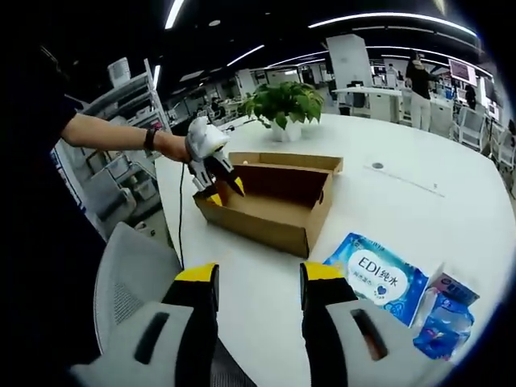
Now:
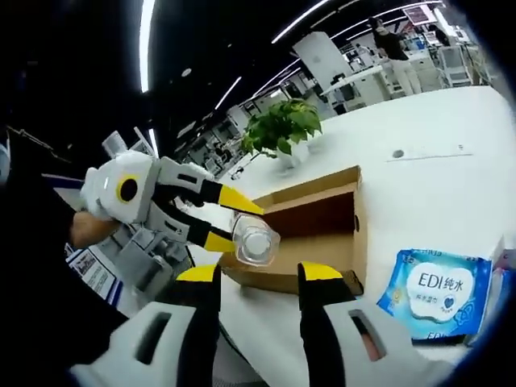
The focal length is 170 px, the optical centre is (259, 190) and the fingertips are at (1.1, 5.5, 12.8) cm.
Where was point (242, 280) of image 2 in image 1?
[209, 217]
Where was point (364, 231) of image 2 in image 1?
[325, 207]
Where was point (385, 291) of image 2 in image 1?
[329, 257]
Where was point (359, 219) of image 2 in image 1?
[325, 195]
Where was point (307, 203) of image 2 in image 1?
[286, 169]
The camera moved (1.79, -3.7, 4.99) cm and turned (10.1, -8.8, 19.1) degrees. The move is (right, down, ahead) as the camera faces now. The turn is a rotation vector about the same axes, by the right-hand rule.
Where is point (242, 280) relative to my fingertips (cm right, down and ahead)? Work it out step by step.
In image 1: (209, 217)
Lens distortion: too large to triangulate
Estimated depth ≈ 34.1 cm
Right of the camera ≈ -3.8 cm
Down from the camera ≈ 20.1 cm
From the fingertips = (right, down, depth) - fingertips = (-3.8, 20.1, 34.1) - (1.1, 5.5, 12.8) = (-4.9, 14.6, 21.3) cm
If I closed now, would that point be between the fingertips? no
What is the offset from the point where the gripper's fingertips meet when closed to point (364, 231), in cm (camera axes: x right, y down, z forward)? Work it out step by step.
In image 1: (325, 207)
Lens distortion: too large to triangulate
Estimated depth ≈ 24.0 cm
Right of the camera ≈ 17.6 cm
Down from the camera ≈ 7.0 cm
From the fingertips = (right, down, depth) - fingertips = (17.6, 7.0, 24.0) - (1.1, 5.5, 12.8) = (16.5, 1.5, 11.2) cm
If I closed now, would that point be between the fingertips? no
